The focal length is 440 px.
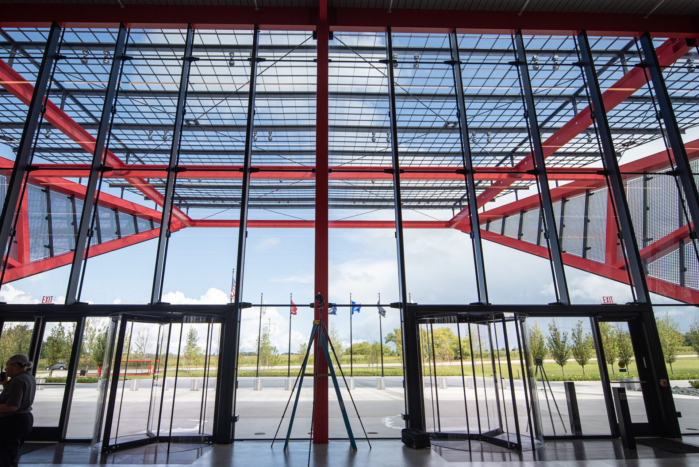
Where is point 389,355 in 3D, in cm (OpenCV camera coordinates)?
(79, 247, 902)

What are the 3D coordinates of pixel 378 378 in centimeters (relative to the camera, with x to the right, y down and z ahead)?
(74, 382, 1172)

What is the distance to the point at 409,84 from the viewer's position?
10.3 metres

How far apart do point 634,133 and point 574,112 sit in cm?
133

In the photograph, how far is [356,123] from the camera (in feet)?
36.6

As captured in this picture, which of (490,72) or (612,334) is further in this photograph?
(490,72)

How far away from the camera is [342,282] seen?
8.61m

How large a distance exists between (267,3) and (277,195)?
4321 mm

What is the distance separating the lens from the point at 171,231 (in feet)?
27.9

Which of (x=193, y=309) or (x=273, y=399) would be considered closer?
(x=193, y=309)

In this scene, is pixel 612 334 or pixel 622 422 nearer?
pixel 622 422

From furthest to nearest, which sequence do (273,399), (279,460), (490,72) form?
(273,399) > (490,72) > (279,460)

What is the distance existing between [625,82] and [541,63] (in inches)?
76.9

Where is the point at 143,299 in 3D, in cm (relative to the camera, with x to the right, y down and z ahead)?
(-390, 124, 802)

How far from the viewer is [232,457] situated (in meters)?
6.39

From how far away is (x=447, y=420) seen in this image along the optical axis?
9511 mm

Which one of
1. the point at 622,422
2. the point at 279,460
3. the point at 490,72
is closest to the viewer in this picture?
the point at 279,460

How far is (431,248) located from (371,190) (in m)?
1.73

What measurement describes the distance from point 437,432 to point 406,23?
851cm

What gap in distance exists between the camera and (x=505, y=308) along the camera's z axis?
27.2 feet

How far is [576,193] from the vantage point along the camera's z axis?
31.4 ft

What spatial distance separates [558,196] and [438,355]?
4219mm

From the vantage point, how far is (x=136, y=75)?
9513mm
